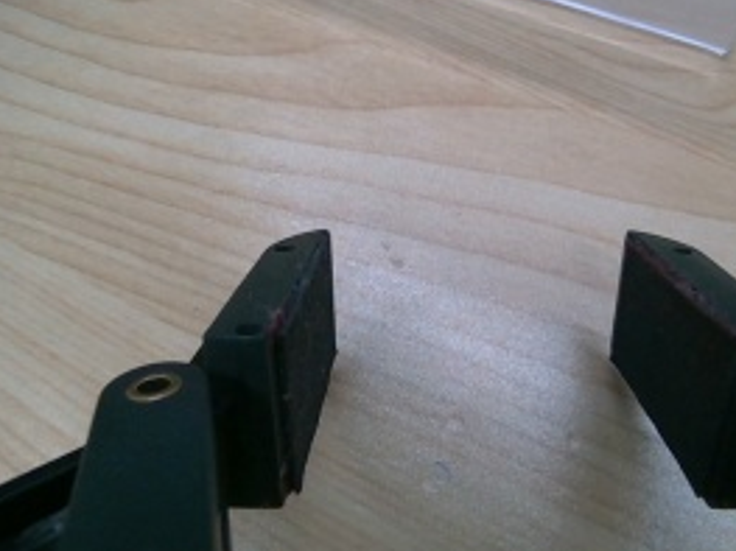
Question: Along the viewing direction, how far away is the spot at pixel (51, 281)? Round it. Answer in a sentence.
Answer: I'd estimate 12 centimetres.

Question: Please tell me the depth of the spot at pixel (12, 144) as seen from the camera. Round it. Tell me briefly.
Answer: Somewhere near 14 centimetres.

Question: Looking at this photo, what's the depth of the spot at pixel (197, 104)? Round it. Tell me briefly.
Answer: 15 centimetres from the camera.

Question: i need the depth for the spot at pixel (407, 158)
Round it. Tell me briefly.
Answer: Depth: 13 centimetres.

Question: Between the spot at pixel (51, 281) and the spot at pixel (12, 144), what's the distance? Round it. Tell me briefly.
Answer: About 4 centimetres, straight-line.

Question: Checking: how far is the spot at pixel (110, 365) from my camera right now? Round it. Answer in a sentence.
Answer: It's 11 centimetres away.

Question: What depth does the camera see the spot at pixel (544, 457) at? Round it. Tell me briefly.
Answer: 10 centimetres from the camera.

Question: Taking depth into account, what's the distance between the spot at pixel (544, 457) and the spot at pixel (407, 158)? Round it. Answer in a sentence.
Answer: It's about 7 centimetres.

